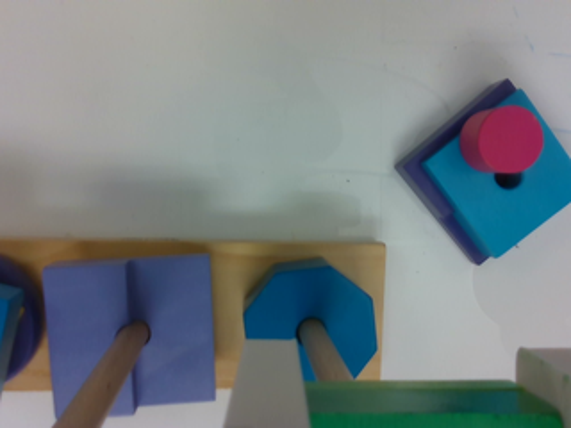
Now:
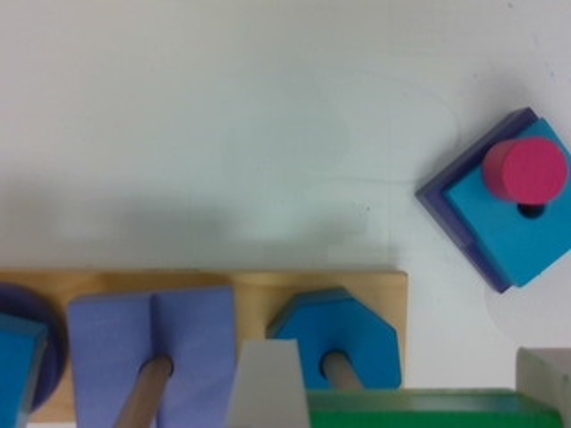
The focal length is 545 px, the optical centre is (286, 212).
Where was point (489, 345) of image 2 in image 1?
[467, 316]
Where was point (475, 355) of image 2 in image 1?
[453, 327]
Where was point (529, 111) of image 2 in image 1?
[507, 82]
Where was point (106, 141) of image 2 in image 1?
[84, 110]
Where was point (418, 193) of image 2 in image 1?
[397, 165]
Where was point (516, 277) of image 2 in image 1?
[494, 248]
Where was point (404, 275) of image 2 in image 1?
[382, 246]
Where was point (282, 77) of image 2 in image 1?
[262, 47]
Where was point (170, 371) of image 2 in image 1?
[147, 338]
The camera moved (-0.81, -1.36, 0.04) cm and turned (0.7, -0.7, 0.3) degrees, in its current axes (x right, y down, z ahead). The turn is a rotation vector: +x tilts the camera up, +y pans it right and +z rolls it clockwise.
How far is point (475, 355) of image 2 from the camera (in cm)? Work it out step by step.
Match in image 1: (453, 327)
Lens distortion: small
Corrected for the turn = (453, 327) rotated by (-0.7, 0.7, -0.3) degrees = (461, 334)
Parallax in y = 334 - 355 = -21 px
Pixels from centre = 334 - 212 = 122 px
Depth = (focal length * move down - pixels from centre * move ahead) / parallax = (545 * (-1.36) - 122 * 0.04) / (-21) = (-741.2 - 4.88) / (-21) = -746.08 / (-21) = 35.5 cm
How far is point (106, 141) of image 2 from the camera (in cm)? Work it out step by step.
Match in image 1: (84, 110)
Lens distortion: small
Corrected for the turn = (84, 110) rotated by (-0.7, 0.7, -0.3) degrees = (91, 118)
Parallax in y = 118 - 141 = -23 px
Pixels from centre = 118 - 212 = -94 px
Depth = (focal length * move down - pixels from centre * move ahead) / parallax = (545 * (-1.36) - (-94) * 0.04) / (-23) = (-741.2 - (-3.76)) / (-23) = -737.44 / (-23) = 32.1 cm
